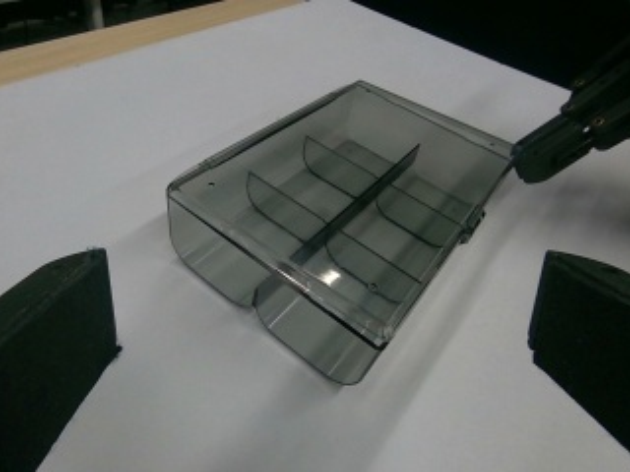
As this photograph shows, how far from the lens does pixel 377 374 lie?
214 mm

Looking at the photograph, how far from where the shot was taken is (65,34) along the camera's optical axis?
1.67m

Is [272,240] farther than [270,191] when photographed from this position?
No

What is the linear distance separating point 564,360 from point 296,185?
0.23 metres

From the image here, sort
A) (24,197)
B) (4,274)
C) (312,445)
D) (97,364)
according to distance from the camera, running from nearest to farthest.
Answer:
(97,364), (312,445), (4,274), (24,197)

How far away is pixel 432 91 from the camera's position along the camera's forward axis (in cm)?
44.5

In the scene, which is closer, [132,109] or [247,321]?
[247,321]

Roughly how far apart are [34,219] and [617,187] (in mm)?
445

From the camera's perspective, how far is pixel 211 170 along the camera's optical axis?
22.1cm

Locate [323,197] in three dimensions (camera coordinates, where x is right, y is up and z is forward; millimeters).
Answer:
(5, 26, 295)

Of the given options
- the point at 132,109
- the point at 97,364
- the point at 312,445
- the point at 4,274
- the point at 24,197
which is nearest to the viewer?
the point at 97,364

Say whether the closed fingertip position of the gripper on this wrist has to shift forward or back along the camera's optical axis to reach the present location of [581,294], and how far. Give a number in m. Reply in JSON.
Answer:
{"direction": "back", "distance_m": 0.033}

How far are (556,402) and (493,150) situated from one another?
0.15 m

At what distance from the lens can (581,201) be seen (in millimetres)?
358

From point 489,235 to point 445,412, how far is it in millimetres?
141

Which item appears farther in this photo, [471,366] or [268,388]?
[471,366]

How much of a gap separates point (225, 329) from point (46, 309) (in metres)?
0.15

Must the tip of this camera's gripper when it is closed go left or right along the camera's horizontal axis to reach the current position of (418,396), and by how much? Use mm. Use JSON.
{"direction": "right", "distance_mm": 49}

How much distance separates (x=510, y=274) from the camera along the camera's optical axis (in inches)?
11.14

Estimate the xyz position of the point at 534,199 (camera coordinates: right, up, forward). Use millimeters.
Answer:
(171, 28, 346)

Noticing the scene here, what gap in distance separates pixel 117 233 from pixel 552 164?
268 millimetres

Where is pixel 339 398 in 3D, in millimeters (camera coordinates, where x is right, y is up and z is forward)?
(11, -76, 201)

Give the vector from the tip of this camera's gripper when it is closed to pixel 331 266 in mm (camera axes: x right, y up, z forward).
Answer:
(8, -10, 140)

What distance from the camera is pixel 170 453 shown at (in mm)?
169

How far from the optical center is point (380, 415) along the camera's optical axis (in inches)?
7.86

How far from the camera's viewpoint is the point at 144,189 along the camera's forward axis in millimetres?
267

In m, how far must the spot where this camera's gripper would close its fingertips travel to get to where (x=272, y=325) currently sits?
0.10
